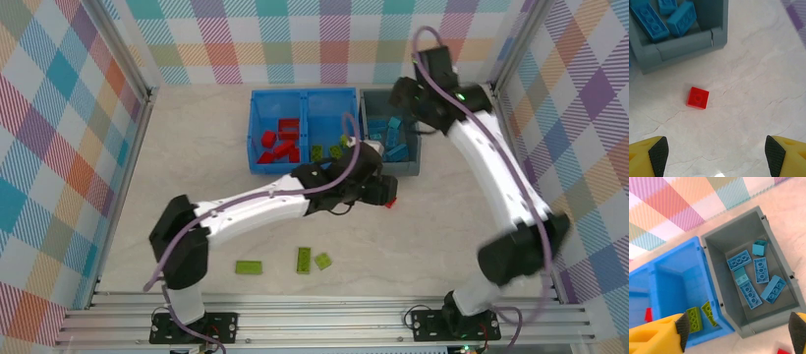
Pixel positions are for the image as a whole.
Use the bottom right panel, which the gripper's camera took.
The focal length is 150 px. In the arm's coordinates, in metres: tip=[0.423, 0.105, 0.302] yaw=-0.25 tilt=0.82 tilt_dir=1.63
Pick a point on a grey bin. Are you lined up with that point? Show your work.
Grey bin: at (730, 239)
Going straight down, the gripper lands at: (773, 315)
Error right in the picture ≈ -0.093 m
Error up in the picture ≈ 0.190 m
Picture right, in the arm's axes = (cos(yaw), sin(yaw)) = (cos(-0.25), sin(-0.25)) = (0.969, -0.247)
Picture up, in the arm's axes = (-sin(yaw), cos(yaw)) = (0.247, 0.969)
Move = error right × picture right + error up × picture up = -0.093 × (0.969, -0.247) + 0.190 × (0.247, 0.969) = (-0.043, 0.207) m
Target = tip + move = (0.423, 0.105) + (-0.043, 0.207) = (0.380, 0.312) m
Distance to move = √((-0.043)² + 0.207²) = 0.211 m
Lined up (within 0.02 m)? 0.211 ≥ 0.02, so no
